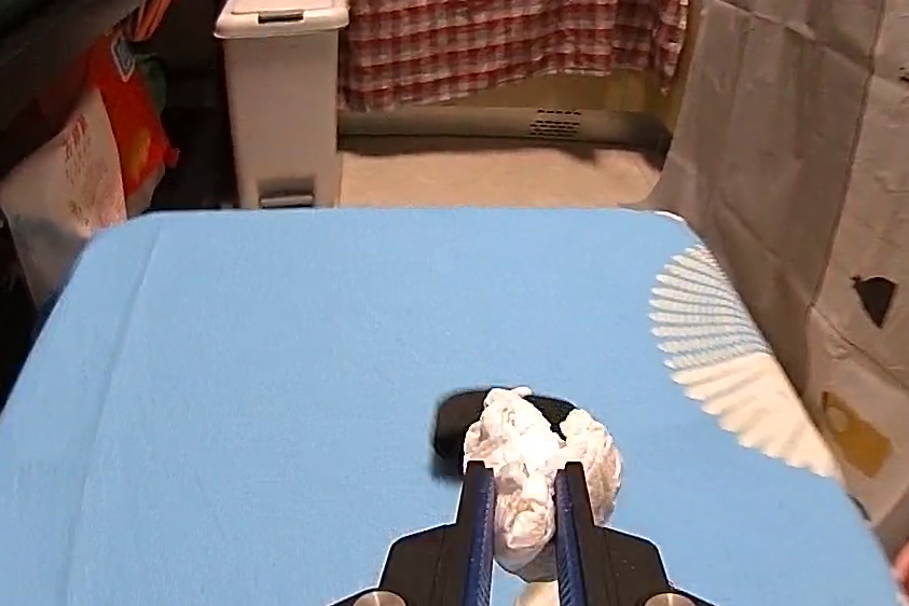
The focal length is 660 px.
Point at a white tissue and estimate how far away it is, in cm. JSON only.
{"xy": [511, 438], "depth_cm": 13.1}
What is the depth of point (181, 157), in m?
0.93
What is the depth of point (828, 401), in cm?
74.2
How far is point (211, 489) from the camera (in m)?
0.28
